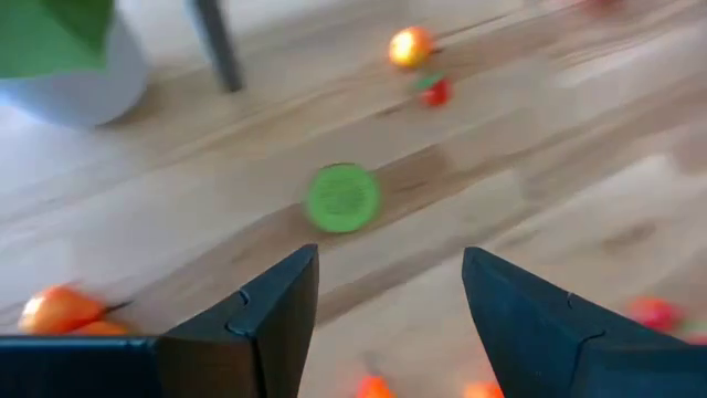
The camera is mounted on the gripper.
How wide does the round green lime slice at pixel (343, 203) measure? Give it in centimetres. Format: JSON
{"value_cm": 5.0}
